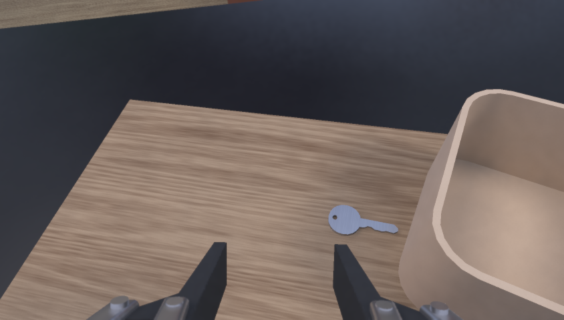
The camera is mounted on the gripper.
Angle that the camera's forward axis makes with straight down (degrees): 36
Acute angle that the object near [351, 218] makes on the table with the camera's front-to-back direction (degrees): 80
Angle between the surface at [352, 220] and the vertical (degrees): 90
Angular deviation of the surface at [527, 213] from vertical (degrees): 90
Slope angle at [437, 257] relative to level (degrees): 90
